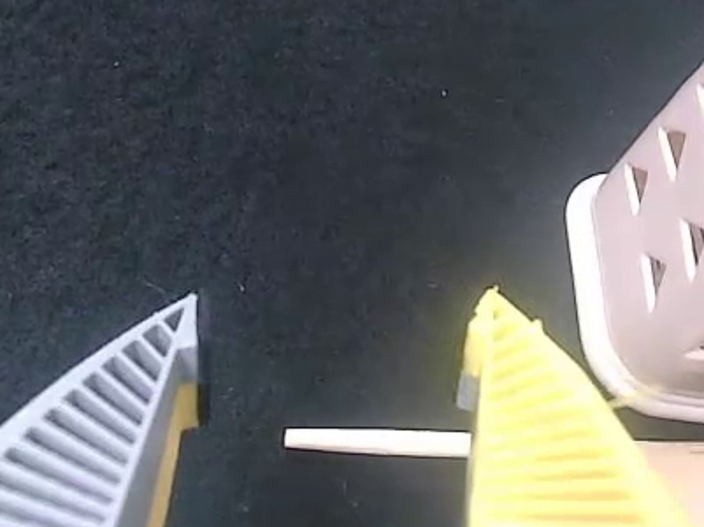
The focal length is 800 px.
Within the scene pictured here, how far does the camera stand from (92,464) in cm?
9.2

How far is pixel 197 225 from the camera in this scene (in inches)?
8.28

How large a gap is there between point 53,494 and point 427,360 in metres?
0.130

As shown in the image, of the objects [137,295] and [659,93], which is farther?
[659,93]

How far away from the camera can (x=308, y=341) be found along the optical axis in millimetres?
202

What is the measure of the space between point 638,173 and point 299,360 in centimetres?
9.7

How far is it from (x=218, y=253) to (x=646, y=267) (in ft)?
0.347

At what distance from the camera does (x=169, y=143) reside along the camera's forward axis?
22.1cm

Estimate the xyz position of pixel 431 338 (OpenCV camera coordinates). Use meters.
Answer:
(0.020, 0.019, 0.210)

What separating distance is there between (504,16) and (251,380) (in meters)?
0.159

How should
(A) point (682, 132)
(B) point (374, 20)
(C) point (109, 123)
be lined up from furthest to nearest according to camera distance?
(B) point (374, 20), (C) point (109, 123), (A) point (682, 132)

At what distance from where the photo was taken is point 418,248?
22.3cm

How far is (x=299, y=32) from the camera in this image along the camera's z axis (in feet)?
0.825

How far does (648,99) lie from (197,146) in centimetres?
15.2

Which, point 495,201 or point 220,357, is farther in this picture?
point 495,201

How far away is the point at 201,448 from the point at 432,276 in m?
0.077

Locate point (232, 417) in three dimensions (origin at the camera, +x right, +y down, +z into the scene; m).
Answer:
(-0.028, 0.036, 0.188)

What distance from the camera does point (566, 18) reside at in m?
0.282

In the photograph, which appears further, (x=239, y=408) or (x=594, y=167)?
(x=594, y=167)

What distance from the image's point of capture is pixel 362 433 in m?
0.194

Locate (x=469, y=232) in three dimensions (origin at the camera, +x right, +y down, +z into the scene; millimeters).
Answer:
(33, -9, 229)

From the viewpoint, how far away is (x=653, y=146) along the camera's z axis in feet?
0.654

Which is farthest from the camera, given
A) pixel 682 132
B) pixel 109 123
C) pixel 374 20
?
pixel 374 20
